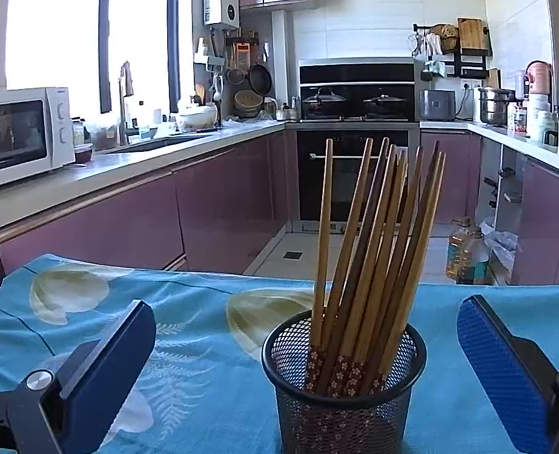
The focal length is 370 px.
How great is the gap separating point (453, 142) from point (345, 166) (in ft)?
2.421

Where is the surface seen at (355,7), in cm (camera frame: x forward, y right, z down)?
(250.5, 58.0, -171.4)

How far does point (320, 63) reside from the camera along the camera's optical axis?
2.637m

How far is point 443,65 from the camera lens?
2.408m

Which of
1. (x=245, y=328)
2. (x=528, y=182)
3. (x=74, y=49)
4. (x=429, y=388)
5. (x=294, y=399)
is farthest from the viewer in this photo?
(x=74, y=49)

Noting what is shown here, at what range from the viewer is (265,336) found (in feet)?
1.190

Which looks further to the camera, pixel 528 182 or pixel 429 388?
pixel 528 182

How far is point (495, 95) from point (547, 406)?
218.2 centimetres

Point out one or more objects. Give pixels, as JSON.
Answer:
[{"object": "black mesh cup", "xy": [343, 411]}]

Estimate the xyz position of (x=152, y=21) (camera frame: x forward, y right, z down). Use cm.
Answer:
(204.3, -84.5, -130.6)

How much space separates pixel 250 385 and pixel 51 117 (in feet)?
3.129

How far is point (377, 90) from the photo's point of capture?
8.109ft

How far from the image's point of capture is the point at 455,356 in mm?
293

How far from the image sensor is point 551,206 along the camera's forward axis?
0.926m

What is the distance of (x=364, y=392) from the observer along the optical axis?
200 millimetres

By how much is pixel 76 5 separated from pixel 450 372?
1978 mm

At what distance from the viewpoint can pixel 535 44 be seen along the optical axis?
1.450 meters

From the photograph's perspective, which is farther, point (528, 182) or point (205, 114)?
point (205, 114)
